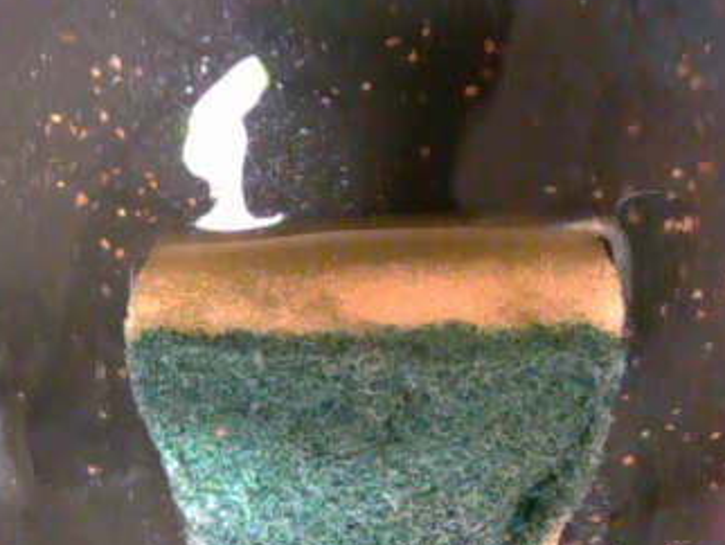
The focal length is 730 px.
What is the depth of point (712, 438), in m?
0.099
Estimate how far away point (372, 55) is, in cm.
8.6
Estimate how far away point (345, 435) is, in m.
0.080
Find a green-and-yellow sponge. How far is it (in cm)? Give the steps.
Pixel: (370, 429)
Endpoints: (168, 477), (596, 468)
Span in pixels = √((596 - 168)² + (477 - 468)²) = 428 px
True span ≈ 4.9 cm
Depth = focal length · true span / span in pixels = 730 · 4.9 / 428 = 8.4 cm
